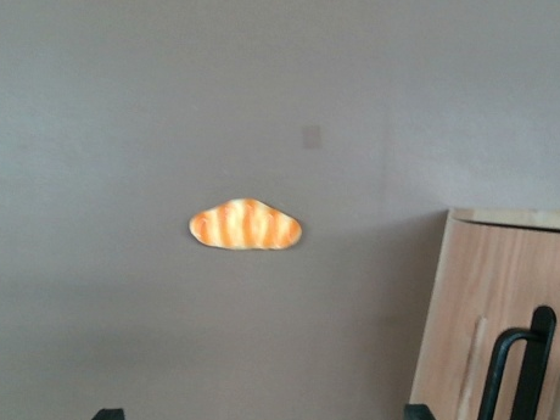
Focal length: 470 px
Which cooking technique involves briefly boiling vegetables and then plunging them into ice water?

Blanching

What's the as-the-crow-flies distance from the roll at 246,223 to the spot at pixel 541,140?

around 395 mm

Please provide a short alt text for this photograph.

A striped, bread-like item rests on a plain grey surface near a wooden object with a black handle.

What is the distance between the camera and the spot at pixel 541,140?

around 605 mm

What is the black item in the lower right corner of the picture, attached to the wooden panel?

A handle

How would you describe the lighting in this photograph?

The lighting is rather dim and soft, with a faint shadow beside the wooden object.

how far is the spot at pixel 415,289 from the spot at pixel 266,335 in real life

around 206 mm

Checking: how far is the roll at 246,223 from my camera right now?

around 574 mm

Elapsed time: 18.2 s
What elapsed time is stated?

18.2 s

